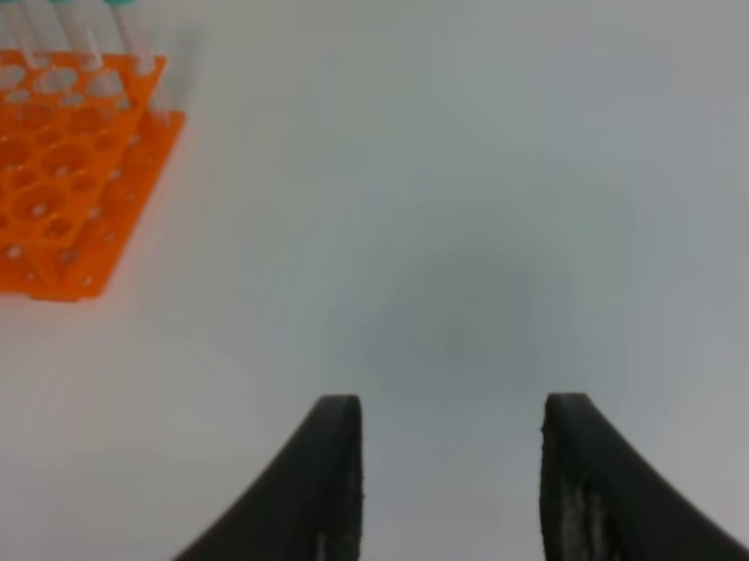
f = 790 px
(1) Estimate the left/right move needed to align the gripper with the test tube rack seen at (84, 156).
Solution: 19.5 cm to the left
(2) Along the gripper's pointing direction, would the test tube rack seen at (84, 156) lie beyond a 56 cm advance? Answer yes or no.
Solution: no
